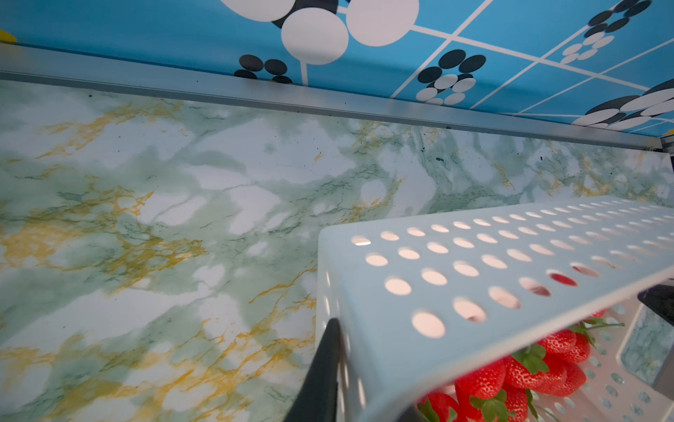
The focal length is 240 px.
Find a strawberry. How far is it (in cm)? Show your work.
Pixel: (560, 341)
Edges: (545, 348), (575, 336)
Span in pixels = sqrt((575 - 545)^2 + (348 - 336)^2) = 32 px
True span ≈ 2.7 cm
Distance from the camera = focal length * true span / span in pixels = 240 * 2.7 / 32 = 20.2 cm
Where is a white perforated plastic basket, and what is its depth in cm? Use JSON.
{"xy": [422, 324], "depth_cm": 7.2}
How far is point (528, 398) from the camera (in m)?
0.198
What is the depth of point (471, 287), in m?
0.085
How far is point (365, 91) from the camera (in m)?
0.251
